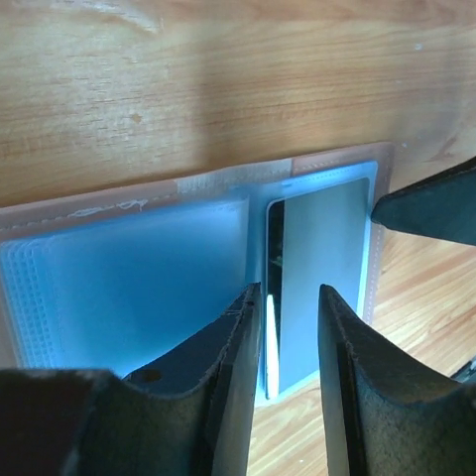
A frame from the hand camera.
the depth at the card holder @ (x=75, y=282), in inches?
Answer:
4.6in
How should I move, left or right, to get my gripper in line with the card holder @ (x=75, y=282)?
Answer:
Left
